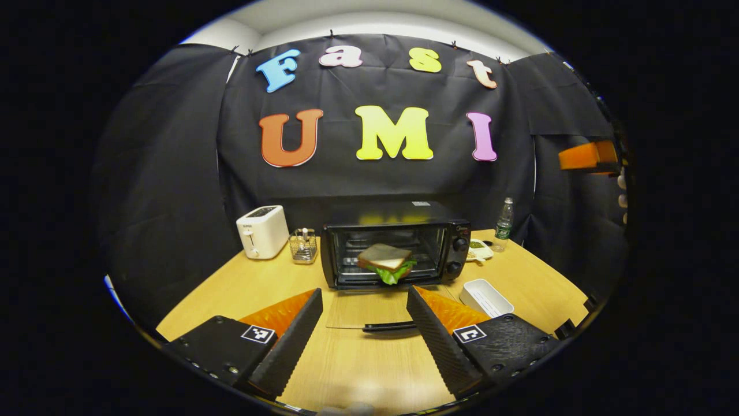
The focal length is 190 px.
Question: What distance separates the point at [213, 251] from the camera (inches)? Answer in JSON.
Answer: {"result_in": 24.1}

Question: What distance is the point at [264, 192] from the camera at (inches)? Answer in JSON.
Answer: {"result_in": 27.8}

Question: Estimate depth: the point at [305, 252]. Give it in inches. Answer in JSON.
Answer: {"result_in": 20.6}

